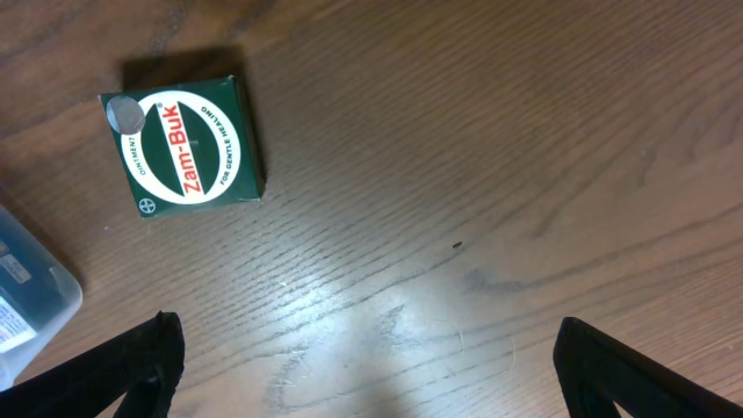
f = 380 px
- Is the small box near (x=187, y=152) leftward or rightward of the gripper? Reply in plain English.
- Relative to the end effector, the small box near (x=187, y=152) falls on the left.
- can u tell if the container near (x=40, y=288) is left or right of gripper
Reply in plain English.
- With respect to the fingers, the container near (x=40, y=288) is located on the left.
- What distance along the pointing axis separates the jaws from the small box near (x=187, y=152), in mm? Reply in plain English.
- Only counting the approach direction, the small box near (x=187, y=152) is forward of the fingertip plane by 104 millimeters.
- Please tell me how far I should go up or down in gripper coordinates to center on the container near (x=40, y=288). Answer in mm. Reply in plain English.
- The gripper's vertical error to the container near (x=40, y=288), expressed in its own frame, is 54 millimeters down.
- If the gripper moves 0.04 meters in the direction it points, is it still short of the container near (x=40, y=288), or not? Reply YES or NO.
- YES
